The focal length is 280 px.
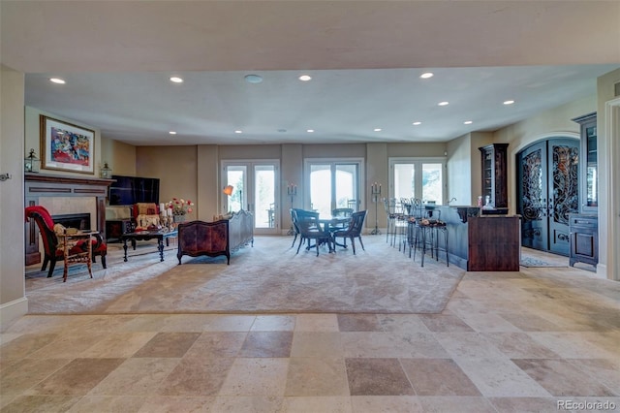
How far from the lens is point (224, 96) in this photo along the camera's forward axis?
180 inches

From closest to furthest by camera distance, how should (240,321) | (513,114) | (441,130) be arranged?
(240,321)
(513,114)
(441,130)

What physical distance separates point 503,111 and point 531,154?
4.56ft

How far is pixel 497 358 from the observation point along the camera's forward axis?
2.03 metres

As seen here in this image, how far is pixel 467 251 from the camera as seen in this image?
4.48 metres

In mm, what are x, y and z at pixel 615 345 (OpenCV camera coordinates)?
(2392, 1088, 2180)

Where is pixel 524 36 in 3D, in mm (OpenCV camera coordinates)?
(1714, -1358, 2225)

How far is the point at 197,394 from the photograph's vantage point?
169cm

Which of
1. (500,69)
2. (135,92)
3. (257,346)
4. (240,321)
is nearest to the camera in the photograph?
(257,346)

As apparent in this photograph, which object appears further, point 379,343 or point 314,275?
point 314,275

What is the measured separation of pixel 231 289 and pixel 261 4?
3034 millimetres

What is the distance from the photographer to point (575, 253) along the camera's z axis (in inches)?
177

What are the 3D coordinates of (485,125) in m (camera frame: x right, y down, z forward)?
(4.23, -1.95, 6.70)

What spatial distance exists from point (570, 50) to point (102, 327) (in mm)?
4898

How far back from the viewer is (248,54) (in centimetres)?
248

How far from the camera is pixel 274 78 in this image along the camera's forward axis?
3863 millimetres

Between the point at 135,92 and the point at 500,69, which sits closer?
the point at 500,69

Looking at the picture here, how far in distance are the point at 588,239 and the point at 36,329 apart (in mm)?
6999

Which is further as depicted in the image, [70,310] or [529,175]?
[529,175]

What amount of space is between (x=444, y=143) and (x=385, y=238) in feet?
12.0

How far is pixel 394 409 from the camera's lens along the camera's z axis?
5.06 feet

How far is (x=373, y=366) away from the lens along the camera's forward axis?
194 centimetres

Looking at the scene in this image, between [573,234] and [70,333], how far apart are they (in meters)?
6.74
